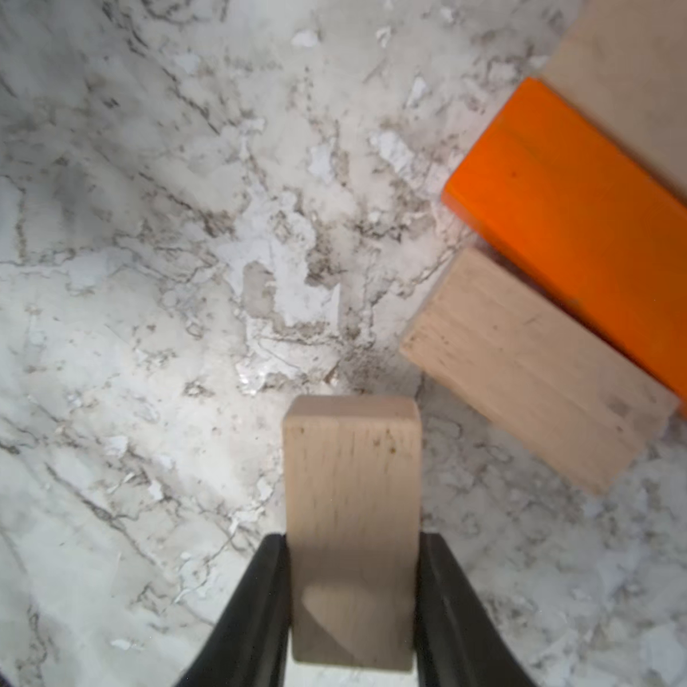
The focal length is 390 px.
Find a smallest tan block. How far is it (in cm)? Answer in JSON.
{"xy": [490, 339], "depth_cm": 9.2}
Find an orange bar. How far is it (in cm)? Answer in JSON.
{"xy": [544, 187], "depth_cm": 8.6}
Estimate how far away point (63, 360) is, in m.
0.122
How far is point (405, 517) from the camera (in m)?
0.080
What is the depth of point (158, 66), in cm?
10.7
